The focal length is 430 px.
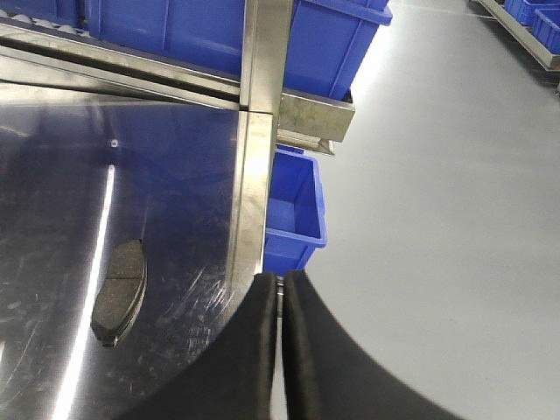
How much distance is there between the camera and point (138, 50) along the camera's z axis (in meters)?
0.71

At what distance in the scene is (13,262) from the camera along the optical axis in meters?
0.41

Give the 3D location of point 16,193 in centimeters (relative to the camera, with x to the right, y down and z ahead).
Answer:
(-29.2, -0.3, 48.2)

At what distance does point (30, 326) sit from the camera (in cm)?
36.7

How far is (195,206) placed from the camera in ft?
1.66

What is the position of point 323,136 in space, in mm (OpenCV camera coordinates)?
(78, -106, 769)

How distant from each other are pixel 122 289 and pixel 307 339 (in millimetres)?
349

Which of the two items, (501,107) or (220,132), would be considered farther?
(501,107)

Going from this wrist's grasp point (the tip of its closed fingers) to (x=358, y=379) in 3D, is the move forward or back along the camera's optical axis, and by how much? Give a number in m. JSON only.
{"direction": "back", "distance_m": 0.052}

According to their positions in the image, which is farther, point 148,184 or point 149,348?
point 148,184

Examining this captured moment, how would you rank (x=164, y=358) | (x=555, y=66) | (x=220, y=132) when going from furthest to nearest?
(x=555, y=66) > (x=220, y=132) > (x=164, y=358)

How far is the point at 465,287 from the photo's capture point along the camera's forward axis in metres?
1.50

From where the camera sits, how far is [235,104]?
68.9 cm

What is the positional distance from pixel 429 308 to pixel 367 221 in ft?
1.34

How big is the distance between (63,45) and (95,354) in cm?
50.6

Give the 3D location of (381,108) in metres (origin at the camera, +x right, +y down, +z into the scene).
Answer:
(0.562, -0.490, 2.397)

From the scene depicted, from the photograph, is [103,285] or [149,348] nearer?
[149,348]

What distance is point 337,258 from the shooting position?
1.53m

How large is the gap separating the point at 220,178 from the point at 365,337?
945mm

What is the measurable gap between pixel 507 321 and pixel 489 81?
6.355 ft

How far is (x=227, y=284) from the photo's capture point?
0.42 meters

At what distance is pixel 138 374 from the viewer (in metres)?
0.35

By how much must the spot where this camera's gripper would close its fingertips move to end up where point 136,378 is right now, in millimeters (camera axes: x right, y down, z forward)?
(-114, 115, 226)

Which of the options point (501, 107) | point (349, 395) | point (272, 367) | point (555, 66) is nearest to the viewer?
point (349, 395)

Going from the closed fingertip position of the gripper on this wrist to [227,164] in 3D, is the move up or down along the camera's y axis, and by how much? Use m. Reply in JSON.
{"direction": "up", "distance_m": 0.073}

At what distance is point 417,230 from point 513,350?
20.45 inches

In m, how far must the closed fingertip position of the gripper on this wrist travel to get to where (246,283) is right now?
0.32
